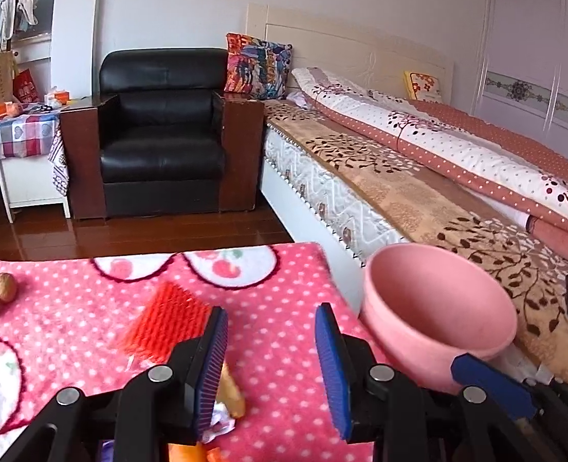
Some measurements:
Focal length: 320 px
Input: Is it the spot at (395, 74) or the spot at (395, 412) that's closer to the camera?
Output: spot at (395, 412)
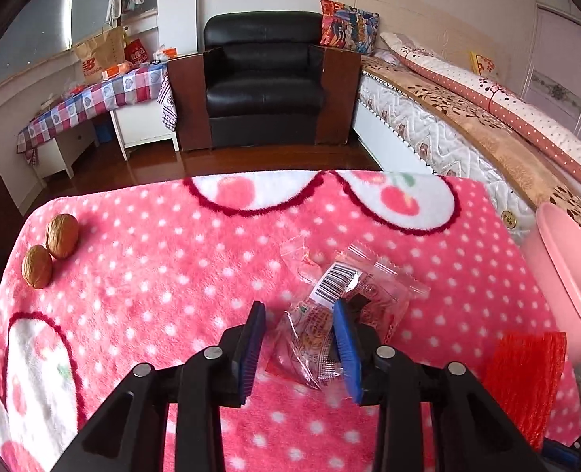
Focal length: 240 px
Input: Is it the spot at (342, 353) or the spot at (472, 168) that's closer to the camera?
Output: spot at (342, 353)
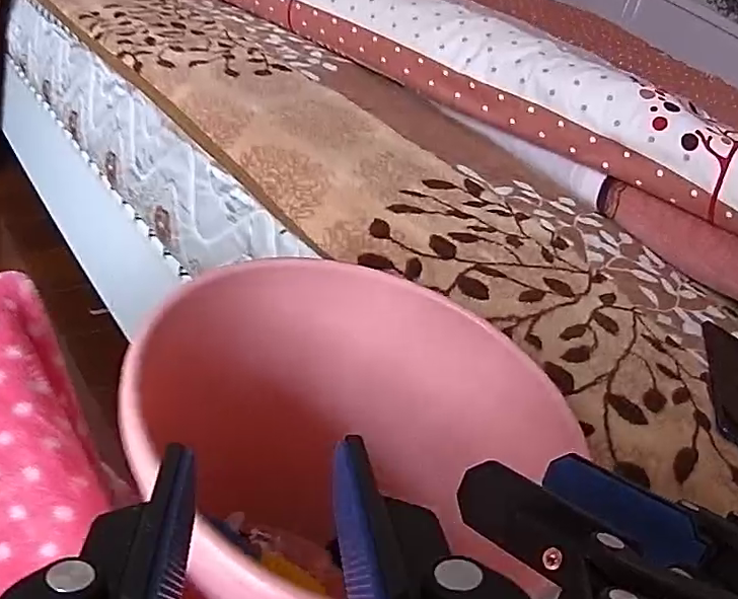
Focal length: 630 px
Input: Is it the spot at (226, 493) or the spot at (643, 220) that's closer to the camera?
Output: spot at (226, 493)
